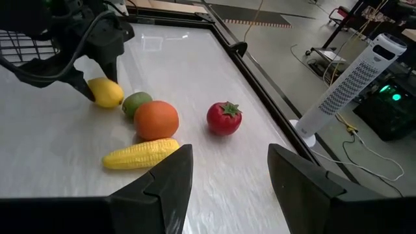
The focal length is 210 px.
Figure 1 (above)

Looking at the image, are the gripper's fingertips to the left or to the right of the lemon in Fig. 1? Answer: right
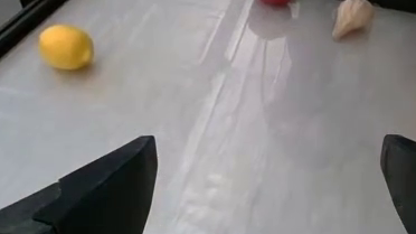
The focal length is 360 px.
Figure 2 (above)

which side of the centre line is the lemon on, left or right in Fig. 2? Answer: left
